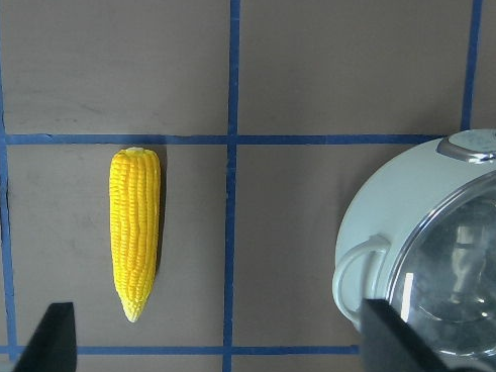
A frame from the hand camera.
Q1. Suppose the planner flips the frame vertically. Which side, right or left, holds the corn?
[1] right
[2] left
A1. [2] left

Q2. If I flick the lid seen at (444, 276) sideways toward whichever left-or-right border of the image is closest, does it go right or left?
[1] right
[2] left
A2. [1] right

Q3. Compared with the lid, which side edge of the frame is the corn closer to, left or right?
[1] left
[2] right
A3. [1] left

